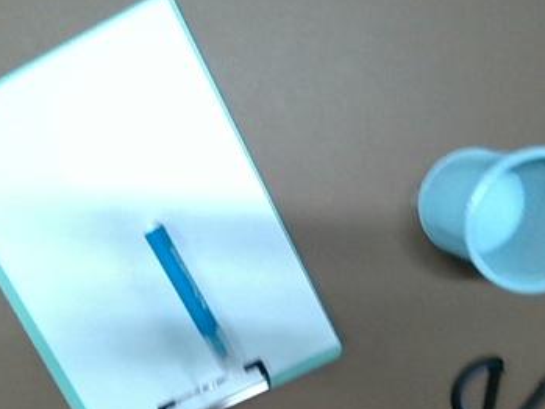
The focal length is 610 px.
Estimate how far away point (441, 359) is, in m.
0.491
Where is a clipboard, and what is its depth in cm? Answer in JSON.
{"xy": [125, 220], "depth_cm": 46.9}
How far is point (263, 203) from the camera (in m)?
0.465
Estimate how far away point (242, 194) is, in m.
0.464
